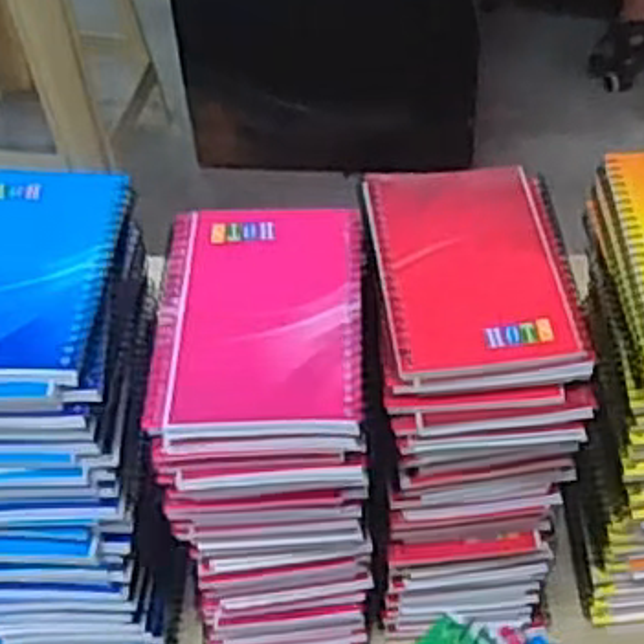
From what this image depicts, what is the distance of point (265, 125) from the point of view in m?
2.54

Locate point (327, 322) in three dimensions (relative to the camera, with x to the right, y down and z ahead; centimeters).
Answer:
(0.3, 0.0, 50.2)

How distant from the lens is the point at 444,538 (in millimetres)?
586

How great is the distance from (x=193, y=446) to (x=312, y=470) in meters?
0.05

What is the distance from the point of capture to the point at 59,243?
553mm

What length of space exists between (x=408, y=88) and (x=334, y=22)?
8.44 inches

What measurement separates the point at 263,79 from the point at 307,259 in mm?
2017

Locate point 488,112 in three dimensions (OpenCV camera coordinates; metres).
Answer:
(0.441, -0.552, 2.891)

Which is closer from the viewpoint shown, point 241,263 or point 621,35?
point 241,263

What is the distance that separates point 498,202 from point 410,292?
77mm

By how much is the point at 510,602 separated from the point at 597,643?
7.1 cm

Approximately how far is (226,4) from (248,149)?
34.4 cm

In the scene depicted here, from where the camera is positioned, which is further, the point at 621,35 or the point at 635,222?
the point at 621,35

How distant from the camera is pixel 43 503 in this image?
55.9 centimetres

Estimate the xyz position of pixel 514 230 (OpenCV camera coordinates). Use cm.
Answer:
(9.4, -4.5, 53.1)

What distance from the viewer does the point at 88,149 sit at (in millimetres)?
2362

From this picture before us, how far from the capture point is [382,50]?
2426 mm

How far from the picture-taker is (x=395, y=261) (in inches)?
20.55

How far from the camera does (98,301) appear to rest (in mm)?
523

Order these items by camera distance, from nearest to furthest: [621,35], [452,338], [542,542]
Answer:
[452,338]
[542,542]
[621,35]

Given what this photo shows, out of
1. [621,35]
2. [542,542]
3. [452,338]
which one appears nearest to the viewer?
[452,338]

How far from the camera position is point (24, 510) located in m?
0.56

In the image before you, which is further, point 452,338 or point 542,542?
point 542,542
